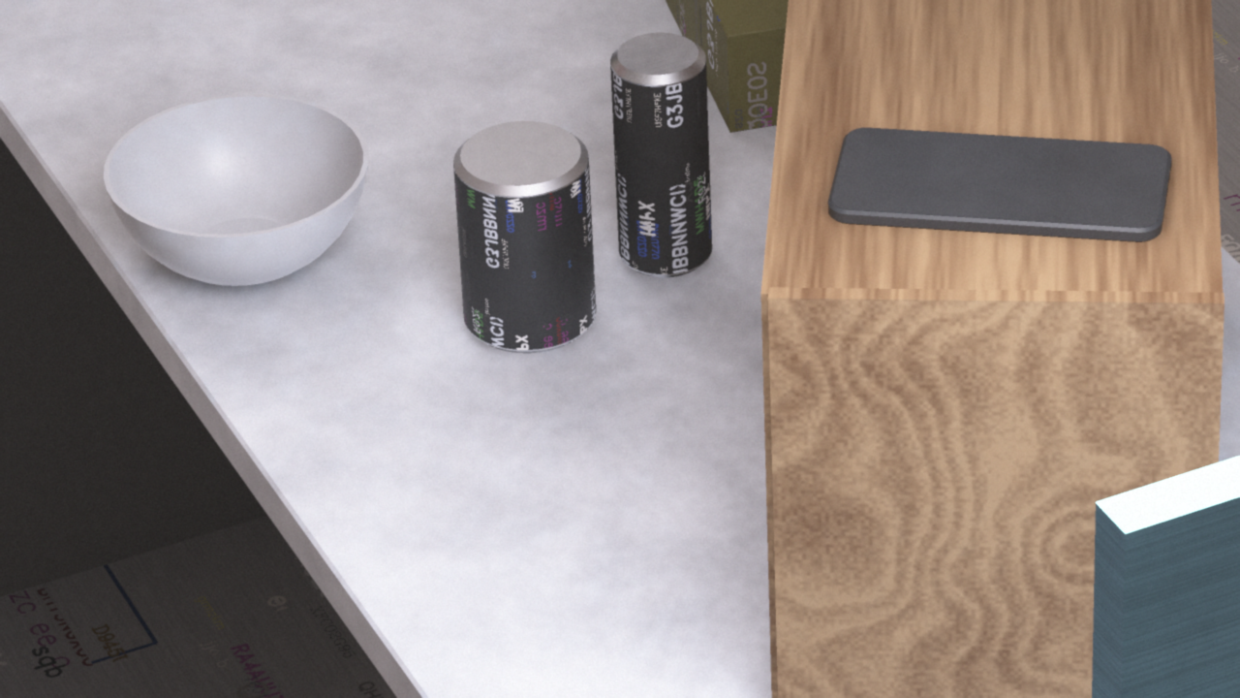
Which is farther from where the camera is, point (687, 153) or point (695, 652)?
point (687, 153)

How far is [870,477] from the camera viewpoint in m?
2.42

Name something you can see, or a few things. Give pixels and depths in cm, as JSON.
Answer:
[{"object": "phone", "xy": [1001, 184], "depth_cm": 242.4}, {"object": "can", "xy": [525, 237], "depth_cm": 274.3}]

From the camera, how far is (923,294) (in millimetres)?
2363

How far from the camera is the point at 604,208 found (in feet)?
9.54

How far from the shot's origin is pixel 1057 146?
8.037 feet

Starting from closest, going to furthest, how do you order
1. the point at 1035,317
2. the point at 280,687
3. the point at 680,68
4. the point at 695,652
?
the point at 1035,317 → the point at 695,652 → the point at 680,68 → the point at 280,687

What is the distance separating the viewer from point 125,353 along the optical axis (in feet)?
12.19

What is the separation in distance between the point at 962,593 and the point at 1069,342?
15.7 cm

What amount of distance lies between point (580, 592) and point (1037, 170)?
35.4 cm

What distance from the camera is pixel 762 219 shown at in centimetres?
289.3

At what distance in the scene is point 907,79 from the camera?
2.52 m

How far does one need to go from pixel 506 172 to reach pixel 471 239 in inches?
1.79

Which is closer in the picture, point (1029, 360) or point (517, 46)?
point (1029, 360)

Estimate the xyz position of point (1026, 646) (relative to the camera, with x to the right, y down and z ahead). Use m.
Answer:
(0.199, 0.145, 2.472)

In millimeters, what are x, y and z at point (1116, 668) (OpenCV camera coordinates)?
(170, 109, 1727)

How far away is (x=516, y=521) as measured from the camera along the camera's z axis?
2.66 meters

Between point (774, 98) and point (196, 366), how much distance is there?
0.40 metres
